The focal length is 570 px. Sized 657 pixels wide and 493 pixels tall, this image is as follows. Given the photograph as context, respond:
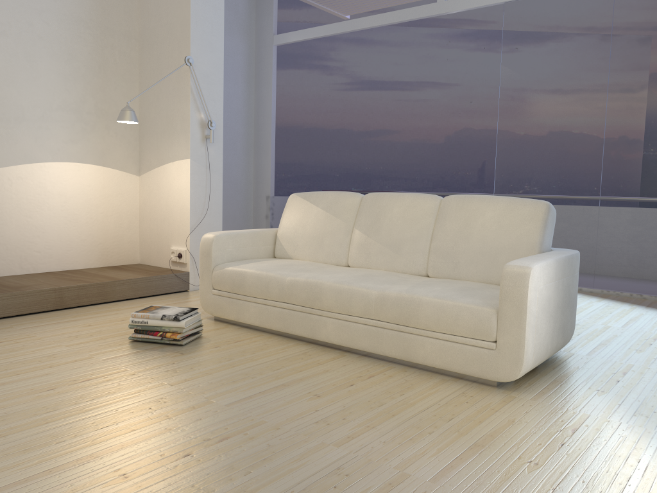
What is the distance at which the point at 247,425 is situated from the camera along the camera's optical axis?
2.07 metres

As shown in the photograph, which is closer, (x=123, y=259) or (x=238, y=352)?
(x=238, y=352)

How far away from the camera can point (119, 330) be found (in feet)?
11.1

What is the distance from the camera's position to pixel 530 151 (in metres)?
5.50

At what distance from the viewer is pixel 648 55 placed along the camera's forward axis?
484cm

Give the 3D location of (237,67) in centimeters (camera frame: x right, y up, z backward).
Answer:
(-119, 233, -742)

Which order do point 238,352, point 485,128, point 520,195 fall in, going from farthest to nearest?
point 485,128, point 520,195, point 238,352

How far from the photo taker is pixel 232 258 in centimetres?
380

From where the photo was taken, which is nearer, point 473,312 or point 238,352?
point 473,312

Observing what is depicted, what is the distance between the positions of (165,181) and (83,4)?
152cm

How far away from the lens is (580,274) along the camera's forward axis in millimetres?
5281

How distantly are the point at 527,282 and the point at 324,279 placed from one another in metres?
1.12

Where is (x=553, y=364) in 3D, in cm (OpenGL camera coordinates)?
(116, -61, -293)

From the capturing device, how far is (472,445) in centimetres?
195

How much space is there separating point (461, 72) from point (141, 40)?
7.44 m

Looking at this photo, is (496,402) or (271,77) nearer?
(496,402)

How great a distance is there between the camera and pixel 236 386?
2.48 meters

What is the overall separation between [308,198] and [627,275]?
3.03 meters

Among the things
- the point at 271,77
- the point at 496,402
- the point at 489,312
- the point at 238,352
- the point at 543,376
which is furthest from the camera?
the point at 271,77

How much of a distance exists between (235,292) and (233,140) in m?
4.33

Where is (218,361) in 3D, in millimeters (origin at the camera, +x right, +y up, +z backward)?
(-545, -571, -2820)

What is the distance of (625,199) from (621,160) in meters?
0.35

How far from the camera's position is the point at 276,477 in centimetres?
170
